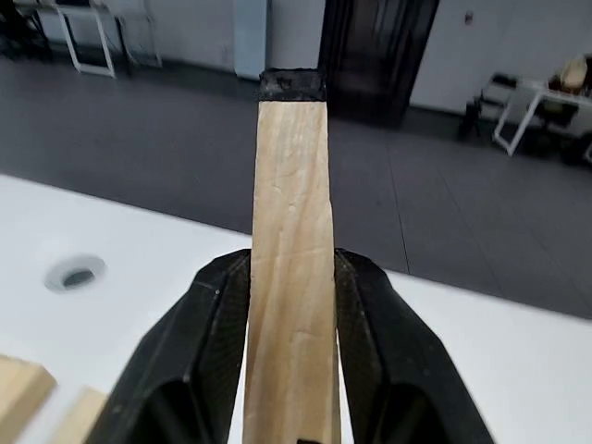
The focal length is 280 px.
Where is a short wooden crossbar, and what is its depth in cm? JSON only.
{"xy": [289, 277], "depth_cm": 8.9}
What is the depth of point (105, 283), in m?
0.308
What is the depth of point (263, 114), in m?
0.108
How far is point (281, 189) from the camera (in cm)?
9.9
